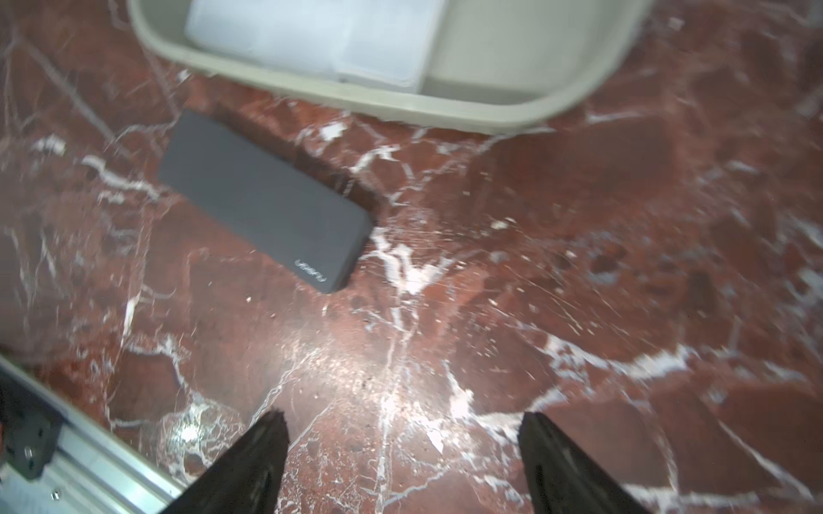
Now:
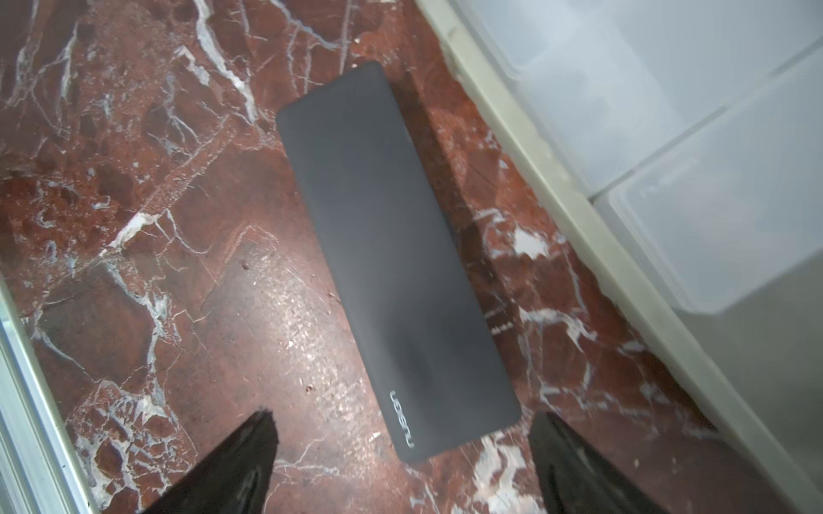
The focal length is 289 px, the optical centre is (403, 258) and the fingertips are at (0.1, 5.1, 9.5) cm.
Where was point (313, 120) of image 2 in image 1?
[174, 162]
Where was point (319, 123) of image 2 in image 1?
[179, 160]
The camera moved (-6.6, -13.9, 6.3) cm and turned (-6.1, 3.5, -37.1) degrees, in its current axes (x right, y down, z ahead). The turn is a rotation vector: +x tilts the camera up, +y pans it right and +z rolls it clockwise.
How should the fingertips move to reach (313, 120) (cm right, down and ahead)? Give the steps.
Match in image 1: (174, 162)
Lens distortion: small
With the camera's turn undone = (174, 162) rotated by (6.1, -3.5, 37.1) degrees = (257, -18)
Disparity in y = -18 - 120 = -138 px
Pixels from centre = -18 - 258 = -276 px
Depth = (focal length * move down - pixels from centre * move ahead) / disparity = (289 * (-13.9) - (-276) * 6.3) / (-138) = (-4017.1 - (-1738.8)) / (-138) = -2278.3 / (-138) = 16.5 cm
Right of the camera ≈ -5.2 cm
Down from the camera ≈ -7.4 cm
Offset = (right, down, depth) - fingertips = (-5.2, -7.4, 16.5) - (0.1, 5.1, 9.5) = (-5.3, -12.5, 7.0) cm
If I closed now, would that point be between the fingertips? no
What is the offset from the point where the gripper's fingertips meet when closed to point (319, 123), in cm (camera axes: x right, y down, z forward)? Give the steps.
Match in image 1: (179, 160)
Lens distortion: small
With the camera's turn undone = (179, 160) rotated by (6.1, -3.5, 37.1) degrees = (263, -16)
Disparity in y = -16 - 123 = -139 px
Pixels from centre = -16 - 258 = -274 px
Depth = (focal length * move down - pixels from centre * move ahead) / disparity = (289 * (-13.9) - (-274) * 6.3) / (-139) = (-4017.1 - (-1726.2)) / (-139) = -2290.9 / (-139) = 16.5 cm
Right of the camera ≈ -4.8 cm
Down from the camera ≈ -7.2 cm
Offset = (right, down, depth) - fingertips = (-4.8, -7.2, 16.5) - (0.1, 5.1, 9.5) = (-4.9, -12.3, 7.0) cm
If I closed now, would that point be between the fingertips? no
